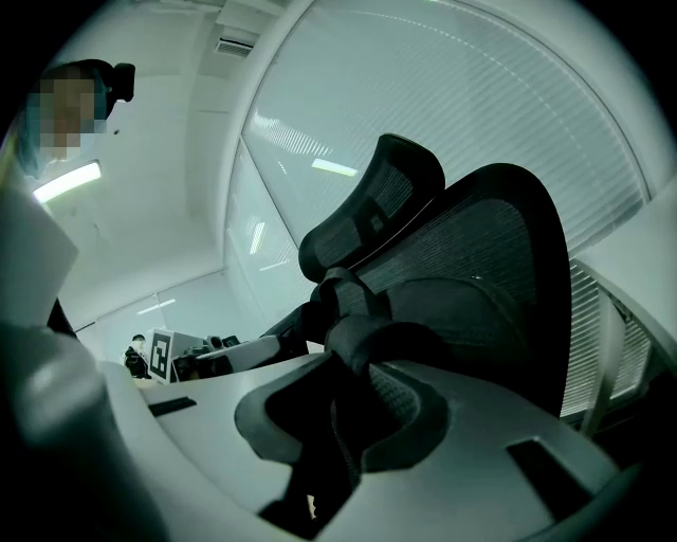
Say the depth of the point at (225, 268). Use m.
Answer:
It's 2.349 m away.
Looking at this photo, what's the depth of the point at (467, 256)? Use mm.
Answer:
Roughly 181 mm.
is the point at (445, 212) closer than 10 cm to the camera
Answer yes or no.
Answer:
no
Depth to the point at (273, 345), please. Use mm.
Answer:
Depth: 153 mm.
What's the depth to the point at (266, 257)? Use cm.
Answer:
The depth is 108.1 cm.
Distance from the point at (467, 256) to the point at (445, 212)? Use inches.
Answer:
Roughly 2.6 in.
